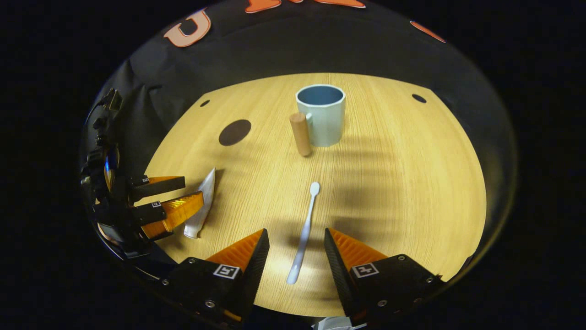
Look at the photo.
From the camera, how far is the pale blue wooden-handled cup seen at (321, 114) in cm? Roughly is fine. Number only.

20

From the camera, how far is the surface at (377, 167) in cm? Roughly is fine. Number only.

21

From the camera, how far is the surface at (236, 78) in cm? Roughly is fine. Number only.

51

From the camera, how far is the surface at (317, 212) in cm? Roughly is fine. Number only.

19

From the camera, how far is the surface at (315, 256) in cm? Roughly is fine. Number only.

16

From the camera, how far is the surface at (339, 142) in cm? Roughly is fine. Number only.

25

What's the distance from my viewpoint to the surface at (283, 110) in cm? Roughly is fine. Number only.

34

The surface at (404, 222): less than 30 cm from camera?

yes

